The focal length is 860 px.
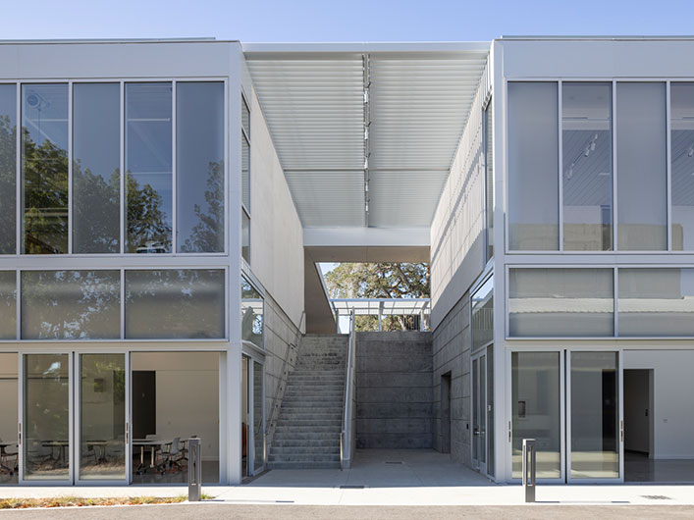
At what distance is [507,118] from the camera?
548 inches

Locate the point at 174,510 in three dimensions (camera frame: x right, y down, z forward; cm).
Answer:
(-215, 313, 1074)

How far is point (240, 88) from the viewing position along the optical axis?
14182 millimetres

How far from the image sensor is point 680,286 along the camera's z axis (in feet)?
45.3

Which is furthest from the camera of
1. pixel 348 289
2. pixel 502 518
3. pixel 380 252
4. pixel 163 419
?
pixel 348 289

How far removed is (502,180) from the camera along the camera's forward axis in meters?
13.8

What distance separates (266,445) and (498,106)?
8.27m

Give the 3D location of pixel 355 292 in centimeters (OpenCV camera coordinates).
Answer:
(53, 198, 5172)

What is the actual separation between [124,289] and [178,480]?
10.9 ft

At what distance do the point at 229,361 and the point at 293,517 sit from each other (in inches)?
158

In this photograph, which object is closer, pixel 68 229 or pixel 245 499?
pixel 245 499

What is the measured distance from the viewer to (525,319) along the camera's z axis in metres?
13.7

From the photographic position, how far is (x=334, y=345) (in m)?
25.8

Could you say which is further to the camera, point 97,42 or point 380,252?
point 380,252

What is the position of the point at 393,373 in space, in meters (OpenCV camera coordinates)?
(1.46, 3.59, 27.19)

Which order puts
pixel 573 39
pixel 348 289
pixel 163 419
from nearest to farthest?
pixel 573 39 < pixel 163 419 < pixel 348 289

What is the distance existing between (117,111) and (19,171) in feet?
6.23

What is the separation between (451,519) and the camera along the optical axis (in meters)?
9.98

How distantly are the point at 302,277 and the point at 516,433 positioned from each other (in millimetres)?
16230

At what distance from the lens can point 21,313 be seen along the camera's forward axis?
13.9 metres

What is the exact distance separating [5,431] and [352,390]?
27.9 ft

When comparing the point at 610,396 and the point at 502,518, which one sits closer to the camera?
the point at 502,518

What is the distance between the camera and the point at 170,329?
13.8m
